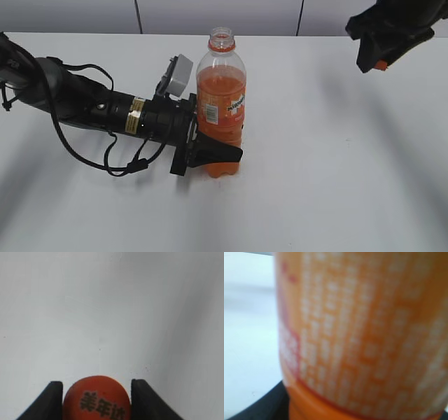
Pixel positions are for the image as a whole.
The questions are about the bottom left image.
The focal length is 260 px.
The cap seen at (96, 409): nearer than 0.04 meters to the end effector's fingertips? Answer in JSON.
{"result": true}

